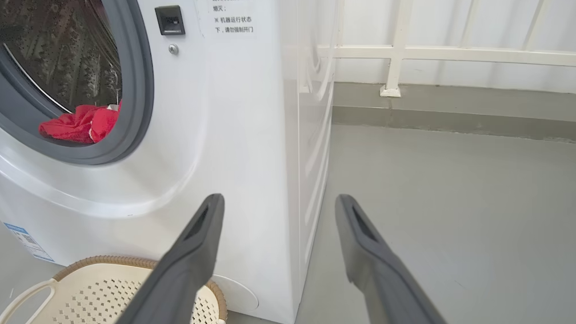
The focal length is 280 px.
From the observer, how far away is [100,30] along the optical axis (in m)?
0.639

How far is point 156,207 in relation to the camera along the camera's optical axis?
1.145ft

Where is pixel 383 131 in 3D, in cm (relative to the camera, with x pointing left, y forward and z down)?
(-34.1, 104.6, -10.9)

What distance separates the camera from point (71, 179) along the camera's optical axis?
386 millimetres

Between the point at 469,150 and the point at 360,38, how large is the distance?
552mm

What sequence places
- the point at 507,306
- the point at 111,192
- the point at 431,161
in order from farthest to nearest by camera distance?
the point at 431,161
the point at 507,306
the point at 111,192

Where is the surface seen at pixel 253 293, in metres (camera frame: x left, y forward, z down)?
(0.053, 0.407, 0.198)

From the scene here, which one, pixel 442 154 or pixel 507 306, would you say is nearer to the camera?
pixel 507 306

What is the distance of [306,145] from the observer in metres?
0.345

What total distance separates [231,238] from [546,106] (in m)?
1.187

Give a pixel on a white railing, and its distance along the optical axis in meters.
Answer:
(477,57), 1.003 meters

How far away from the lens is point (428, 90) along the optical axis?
3.766 feet

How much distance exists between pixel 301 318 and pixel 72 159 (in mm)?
439

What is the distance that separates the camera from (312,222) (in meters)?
0.515

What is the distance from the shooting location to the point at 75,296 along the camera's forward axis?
0.414 m

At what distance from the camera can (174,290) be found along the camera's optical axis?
0.211ft

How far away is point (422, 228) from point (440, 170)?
0.849 ft

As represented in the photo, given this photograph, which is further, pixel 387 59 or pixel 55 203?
pixel 387 59
